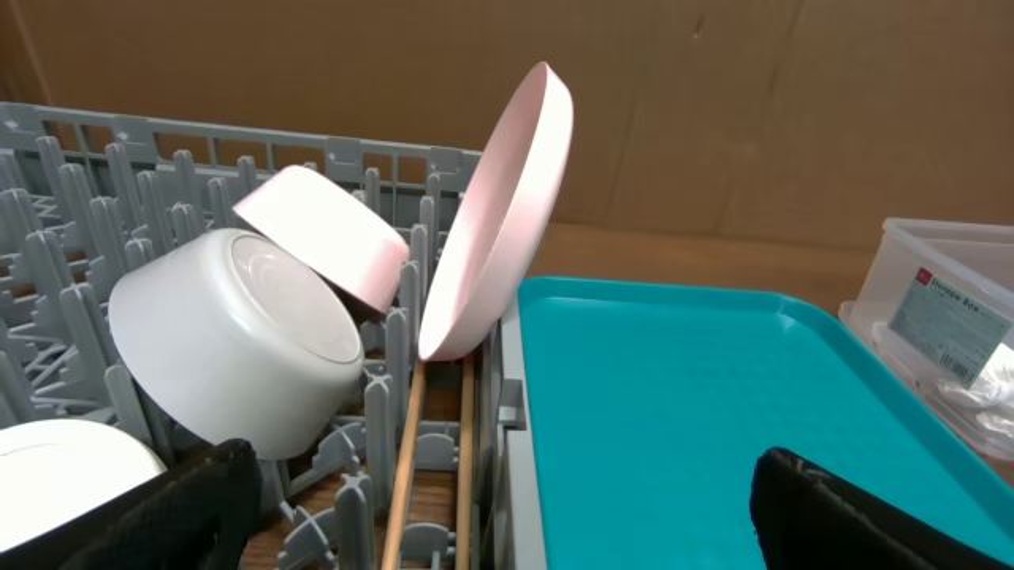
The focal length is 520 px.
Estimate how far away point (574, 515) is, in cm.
27.4
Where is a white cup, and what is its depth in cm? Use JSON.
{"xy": [233, 326], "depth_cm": 20.1}
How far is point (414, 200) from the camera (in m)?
0.501
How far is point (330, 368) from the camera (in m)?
0.227
